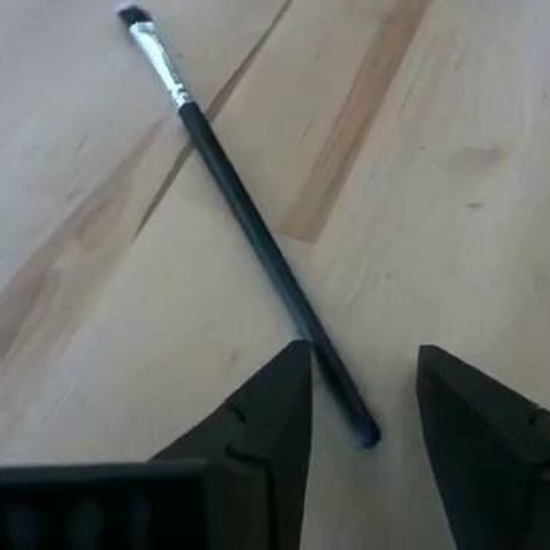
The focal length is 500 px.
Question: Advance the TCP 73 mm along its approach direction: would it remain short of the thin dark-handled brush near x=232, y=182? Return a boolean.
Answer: false

